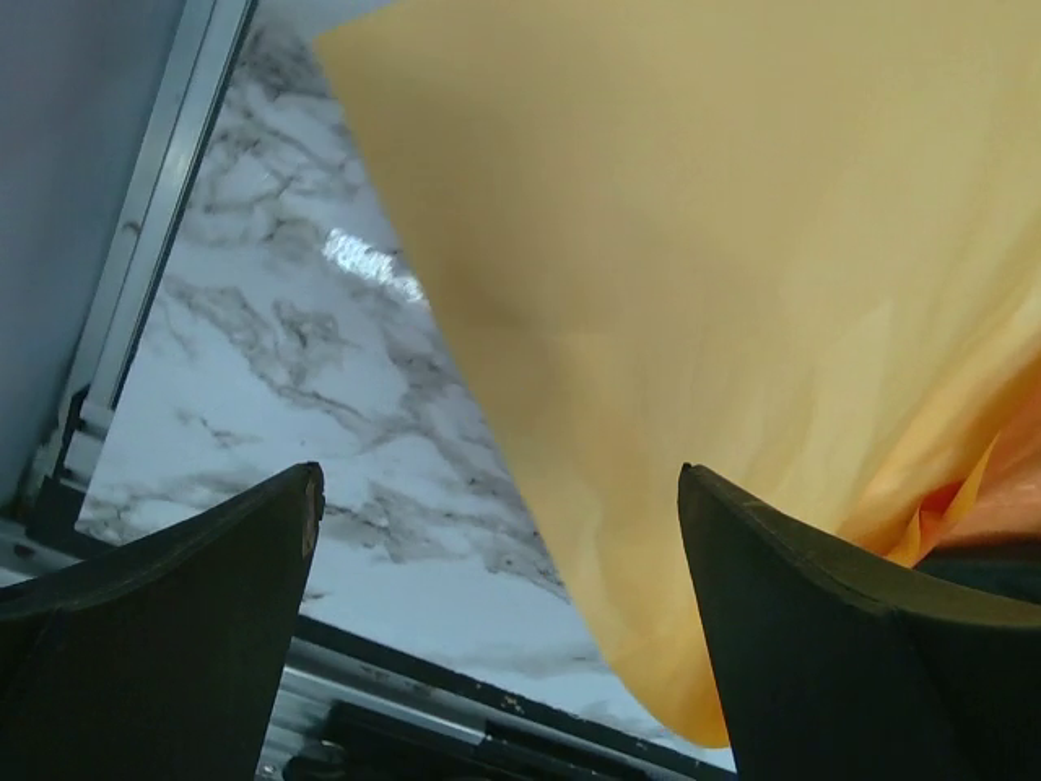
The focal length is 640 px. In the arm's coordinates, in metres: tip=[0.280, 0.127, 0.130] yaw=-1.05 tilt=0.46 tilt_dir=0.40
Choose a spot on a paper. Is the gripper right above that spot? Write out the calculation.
Paper: pixel (727, 236)
Where the gripper would land: (492, 331)
Error right in the picture ≈ 0.090 m
Error up in the picture ≈ 0.036 m
Picture right, in the arm's axes = (cos(yaw), sin(yaw)) = (cos(-1.05), sin(-1.05)) = (0.498, -0.867)
Picture up, in the arm's axes = (-sin(yaw), cos(yaw)) = (0.867, 0.498)
Move = error right × picture right + error up × picture up = 0.090 × (0.498, -0.867) + 0.036 × (0.867, 0.498) = (0.076, -0.060) m
New position = tip + move = (0.280, 0.127) + (0.076, -0.060) = (0.356, 0.067) m
Distance to move = √(0.076² + (-0.060)²) = 0.097 m
Lined up (within 0.02 m)? 0.097 ≥ 0.02, so no
